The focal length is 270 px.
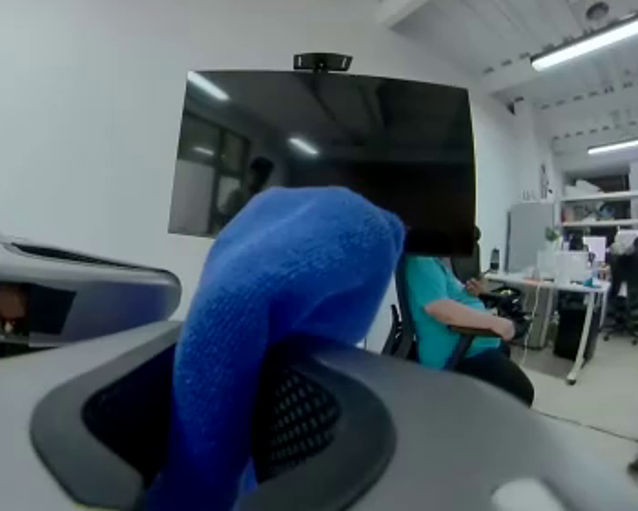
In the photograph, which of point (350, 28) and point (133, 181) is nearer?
point (133, 181)

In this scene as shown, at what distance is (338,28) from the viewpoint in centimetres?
162.7

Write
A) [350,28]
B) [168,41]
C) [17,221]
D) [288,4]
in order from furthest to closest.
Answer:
[350,28], [288,4], [168,41], [17,221]

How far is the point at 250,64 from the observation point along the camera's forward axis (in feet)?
4.422

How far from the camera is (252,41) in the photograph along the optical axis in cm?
132.5

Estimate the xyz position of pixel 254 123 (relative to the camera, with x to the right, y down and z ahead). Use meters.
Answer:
(-0.227, -0.504, 0.952)

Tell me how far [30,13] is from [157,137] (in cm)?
116.3

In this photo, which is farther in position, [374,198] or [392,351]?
[392,351]

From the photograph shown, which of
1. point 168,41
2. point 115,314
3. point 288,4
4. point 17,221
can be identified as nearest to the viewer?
point 115,314

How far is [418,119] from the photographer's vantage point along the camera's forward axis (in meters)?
1.058

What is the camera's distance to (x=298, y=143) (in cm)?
99.1

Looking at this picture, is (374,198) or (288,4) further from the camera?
(288,4)

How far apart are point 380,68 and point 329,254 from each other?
229.3 centimetres

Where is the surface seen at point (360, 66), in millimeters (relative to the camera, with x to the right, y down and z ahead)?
(381, -1315, 1756)

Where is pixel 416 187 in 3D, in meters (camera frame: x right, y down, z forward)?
(0.387, -0.249, 1.086)

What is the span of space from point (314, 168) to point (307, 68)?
0.467 metres

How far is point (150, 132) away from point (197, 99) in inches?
17.84

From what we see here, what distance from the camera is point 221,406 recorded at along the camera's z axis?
0.277ft

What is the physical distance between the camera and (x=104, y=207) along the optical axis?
1.075 m

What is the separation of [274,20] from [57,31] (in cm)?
137.9

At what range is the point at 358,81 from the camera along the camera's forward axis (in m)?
1.002

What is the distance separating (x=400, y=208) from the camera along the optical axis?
1.085 meters

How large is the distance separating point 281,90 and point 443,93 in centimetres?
69.4
